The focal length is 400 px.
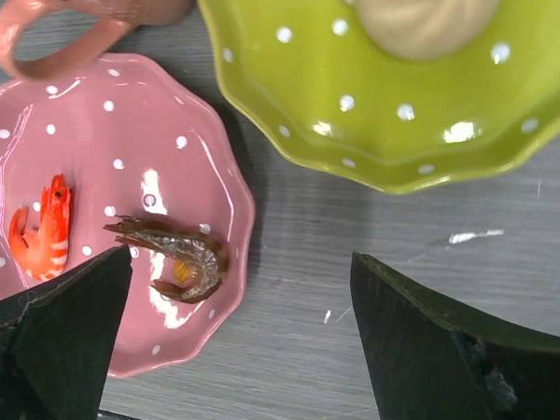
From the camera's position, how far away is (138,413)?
0.891 feet

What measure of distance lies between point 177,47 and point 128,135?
5.9 cm

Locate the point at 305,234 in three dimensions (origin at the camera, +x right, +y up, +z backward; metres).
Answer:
(0.014, -0.014, -0.232)

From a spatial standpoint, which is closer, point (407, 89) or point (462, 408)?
point (462, 408)

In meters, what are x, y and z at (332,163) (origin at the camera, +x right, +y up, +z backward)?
(0.026, 0.023, -0.203)

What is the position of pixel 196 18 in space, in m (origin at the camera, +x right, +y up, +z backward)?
(-0.047, 0.109, -0.226)

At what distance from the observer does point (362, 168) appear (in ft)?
0.670

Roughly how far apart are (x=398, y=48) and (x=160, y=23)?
4.93 inches

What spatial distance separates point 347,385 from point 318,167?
0.133 metres

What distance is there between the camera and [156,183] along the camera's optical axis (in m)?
0.235

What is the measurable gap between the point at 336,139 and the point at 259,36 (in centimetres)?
6.8

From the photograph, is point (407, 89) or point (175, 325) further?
point (175, 325)

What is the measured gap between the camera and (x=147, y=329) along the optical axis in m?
0.250

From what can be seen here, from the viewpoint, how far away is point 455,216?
0.711 feet

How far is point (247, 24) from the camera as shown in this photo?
0.697 feet

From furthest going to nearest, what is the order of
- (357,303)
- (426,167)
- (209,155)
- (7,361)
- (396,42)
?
1. (209,155)
2. (426,167)
3. (396,42)
4. (357,303)
5. (7,361)

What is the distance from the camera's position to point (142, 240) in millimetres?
226

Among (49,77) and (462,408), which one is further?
(49,77)

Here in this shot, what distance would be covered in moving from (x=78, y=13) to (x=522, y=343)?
27.4 centimetres

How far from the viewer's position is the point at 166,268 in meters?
0.241

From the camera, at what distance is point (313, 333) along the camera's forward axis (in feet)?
0.787

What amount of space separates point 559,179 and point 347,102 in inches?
4.29

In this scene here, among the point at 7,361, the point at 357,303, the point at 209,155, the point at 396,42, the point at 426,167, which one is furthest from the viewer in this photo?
the point at 209,155
